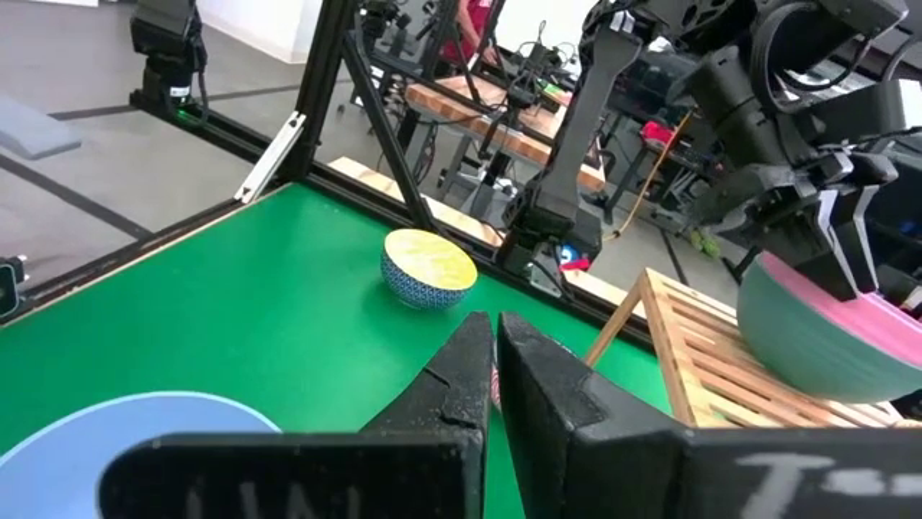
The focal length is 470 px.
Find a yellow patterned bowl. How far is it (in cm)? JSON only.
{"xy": [427, 267], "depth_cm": 56.9}
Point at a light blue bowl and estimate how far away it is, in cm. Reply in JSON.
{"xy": [817, 358], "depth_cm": 34.8}
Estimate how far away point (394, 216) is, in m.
0.73
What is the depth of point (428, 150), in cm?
194.1
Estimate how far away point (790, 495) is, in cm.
3.6
